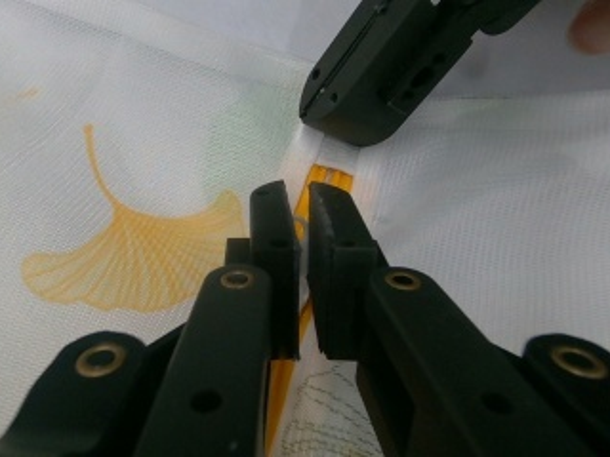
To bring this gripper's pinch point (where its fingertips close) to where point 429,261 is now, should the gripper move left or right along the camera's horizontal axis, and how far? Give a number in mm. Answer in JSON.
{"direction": "right", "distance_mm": 38}

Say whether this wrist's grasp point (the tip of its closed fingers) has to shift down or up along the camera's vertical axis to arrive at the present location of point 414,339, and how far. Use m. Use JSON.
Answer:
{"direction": "down", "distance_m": 0.019}

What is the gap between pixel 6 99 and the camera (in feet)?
0.368

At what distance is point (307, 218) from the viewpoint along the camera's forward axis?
10.2 cm

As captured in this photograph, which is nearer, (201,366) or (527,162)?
(201,366)

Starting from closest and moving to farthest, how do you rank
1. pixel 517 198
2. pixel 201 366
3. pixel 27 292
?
pixel 201 366, pixel 27 292, pixel 517 198

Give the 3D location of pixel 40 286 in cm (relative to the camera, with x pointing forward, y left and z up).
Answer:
(9.7, 6.5, -1.4)

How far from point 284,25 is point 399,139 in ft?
0.176

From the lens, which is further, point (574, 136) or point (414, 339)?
point (574, 136)

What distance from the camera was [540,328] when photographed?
111mm

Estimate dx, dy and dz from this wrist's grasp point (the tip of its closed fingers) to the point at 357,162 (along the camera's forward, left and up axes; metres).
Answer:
(0.011, -0.019, 0.014)

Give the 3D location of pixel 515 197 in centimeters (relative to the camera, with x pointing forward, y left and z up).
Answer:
(12.1, -5.9, 0.9)

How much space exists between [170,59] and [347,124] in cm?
5.9

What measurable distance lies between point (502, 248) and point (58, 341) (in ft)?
0.380

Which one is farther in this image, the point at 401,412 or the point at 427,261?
the point at 427,261

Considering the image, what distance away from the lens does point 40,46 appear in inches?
4.72

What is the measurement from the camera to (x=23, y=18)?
12.3 cm

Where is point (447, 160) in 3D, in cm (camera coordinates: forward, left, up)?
(12.3, -4.0, 1.9)

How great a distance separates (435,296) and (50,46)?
13.1 centimetres

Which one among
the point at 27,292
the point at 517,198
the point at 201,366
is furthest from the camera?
the point at 517,198

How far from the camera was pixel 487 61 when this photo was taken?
0.453ft

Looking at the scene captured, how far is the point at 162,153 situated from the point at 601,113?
0.435 feet

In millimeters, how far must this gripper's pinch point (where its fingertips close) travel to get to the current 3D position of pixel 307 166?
16

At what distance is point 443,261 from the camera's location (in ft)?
0.372

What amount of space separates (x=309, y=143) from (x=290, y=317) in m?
0.058

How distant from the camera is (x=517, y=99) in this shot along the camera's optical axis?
13.3 cm

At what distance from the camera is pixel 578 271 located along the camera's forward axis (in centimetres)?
11.7
